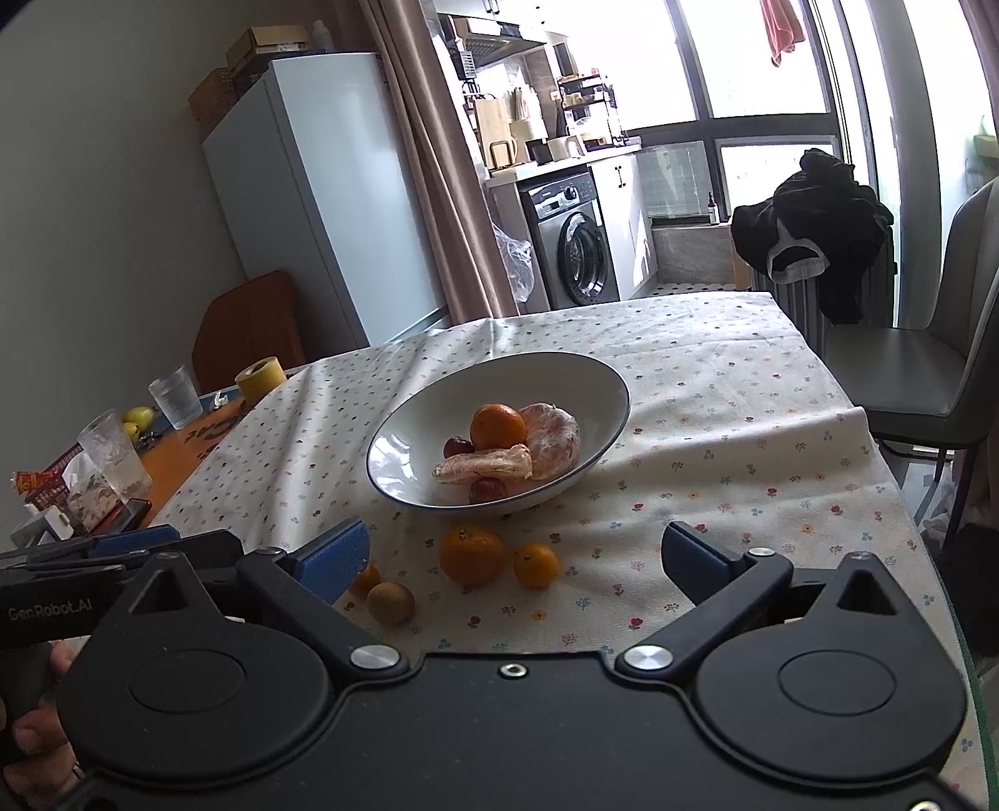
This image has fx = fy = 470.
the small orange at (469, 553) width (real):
3.8cm.
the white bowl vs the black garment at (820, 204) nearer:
The white bowl.
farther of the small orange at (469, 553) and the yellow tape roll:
The yellow tape roll.
